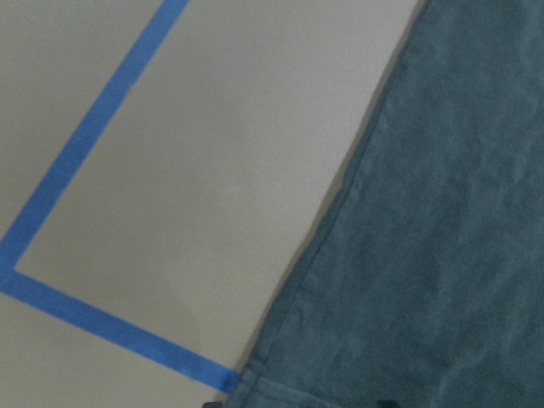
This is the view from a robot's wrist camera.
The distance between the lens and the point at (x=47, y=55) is 17.8 centimeters.
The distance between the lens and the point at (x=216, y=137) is 19.0 centimeters.
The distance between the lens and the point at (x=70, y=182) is 17.3 centimeters.
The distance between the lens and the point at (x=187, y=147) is 18.7 centimeters.
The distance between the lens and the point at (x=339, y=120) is 20.6 centimeters.
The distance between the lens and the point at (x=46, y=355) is 16.2 centimeters.
